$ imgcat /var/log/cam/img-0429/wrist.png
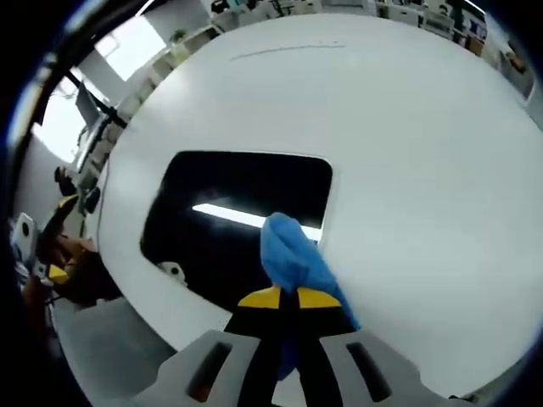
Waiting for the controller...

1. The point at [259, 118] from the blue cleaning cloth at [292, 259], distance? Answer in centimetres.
19 centimetres
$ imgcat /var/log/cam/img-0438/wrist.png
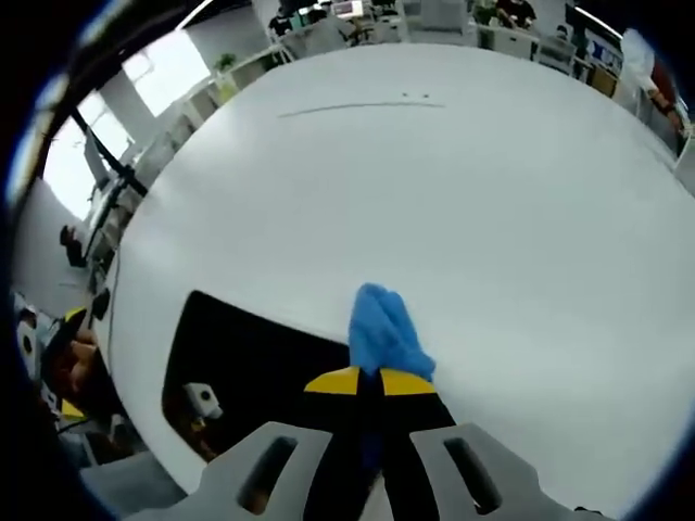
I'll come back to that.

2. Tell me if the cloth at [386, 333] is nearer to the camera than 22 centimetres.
yes
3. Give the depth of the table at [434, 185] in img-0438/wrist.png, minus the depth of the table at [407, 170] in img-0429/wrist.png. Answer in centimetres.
5 centimetres
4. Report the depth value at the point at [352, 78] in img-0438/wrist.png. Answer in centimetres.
38 centimetres
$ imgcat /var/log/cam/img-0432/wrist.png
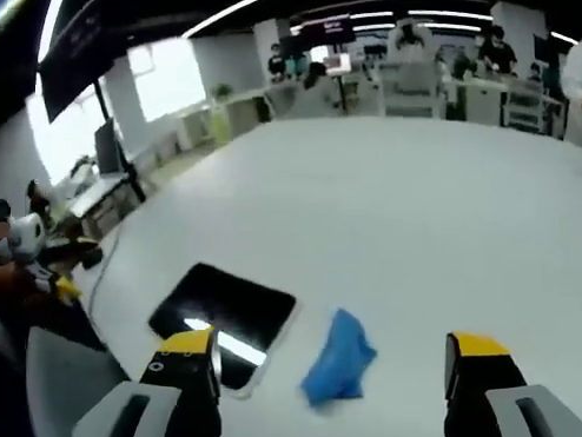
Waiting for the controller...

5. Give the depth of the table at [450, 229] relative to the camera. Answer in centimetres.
37 centimetres
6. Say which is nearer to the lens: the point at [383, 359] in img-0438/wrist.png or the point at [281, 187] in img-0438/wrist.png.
the point at [383, 359] in img-0438/wrist.png
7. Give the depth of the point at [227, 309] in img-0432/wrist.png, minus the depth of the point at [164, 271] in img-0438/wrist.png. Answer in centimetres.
11 centimetres
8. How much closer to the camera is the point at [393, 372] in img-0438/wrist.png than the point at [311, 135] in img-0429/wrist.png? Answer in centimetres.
8 centimetres
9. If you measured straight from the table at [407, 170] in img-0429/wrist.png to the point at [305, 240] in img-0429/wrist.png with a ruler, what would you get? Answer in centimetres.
12 centimetres
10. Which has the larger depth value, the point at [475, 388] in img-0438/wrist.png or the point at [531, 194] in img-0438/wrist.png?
the point at [531, 194] in img-0438/wrist.png
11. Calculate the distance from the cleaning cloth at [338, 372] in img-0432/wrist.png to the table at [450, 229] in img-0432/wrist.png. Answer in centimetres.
31 centimetres
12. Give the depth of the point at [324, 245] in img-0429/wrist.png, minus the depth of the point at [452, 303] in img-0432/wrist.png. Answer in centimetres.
-12 centimetres
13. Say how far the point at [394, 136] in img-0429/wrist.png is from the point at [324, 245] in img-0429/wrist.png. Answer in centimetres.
14 centimetres
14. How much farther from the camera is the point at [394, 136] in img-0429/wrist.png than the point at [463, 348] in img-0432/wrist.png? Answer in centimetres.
8 centimetres
